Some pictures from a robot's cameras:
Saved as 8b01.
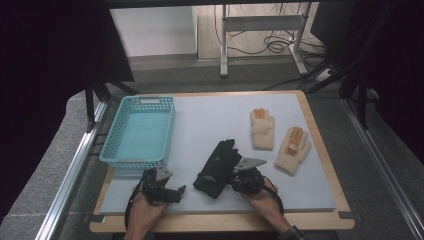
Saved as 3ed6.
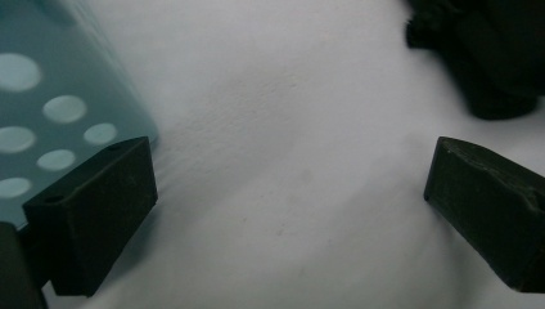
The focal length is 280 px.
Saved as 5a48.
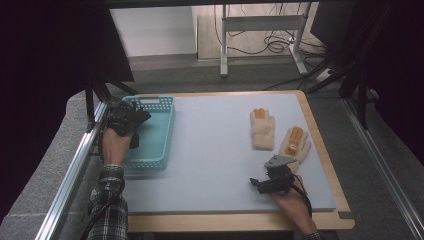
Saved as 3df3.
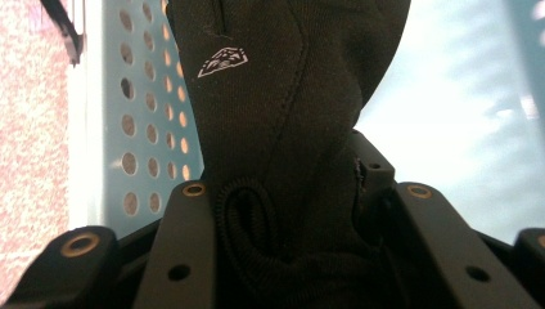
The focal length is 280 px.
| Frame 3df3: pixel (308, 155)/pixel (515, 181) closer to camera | pixel (308, 155) |
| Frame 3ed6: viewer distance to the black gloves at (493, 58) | 11.0 centimetres |
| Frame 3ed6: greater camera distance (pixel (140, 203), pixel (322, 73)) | pixel (322, 73) |
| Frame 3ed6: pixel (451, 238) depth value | 8.8 centimetres |
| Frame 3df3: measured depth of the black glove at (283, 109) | 7.4 centimetres |
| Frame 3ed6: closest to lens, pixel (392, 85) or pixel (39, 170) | pixel (39, 170) |
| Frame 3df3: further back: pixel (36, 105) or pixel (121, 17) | pixel (36, 105) |
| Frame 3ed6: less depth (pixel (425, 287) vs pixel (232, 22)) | pixel (425, 287) |
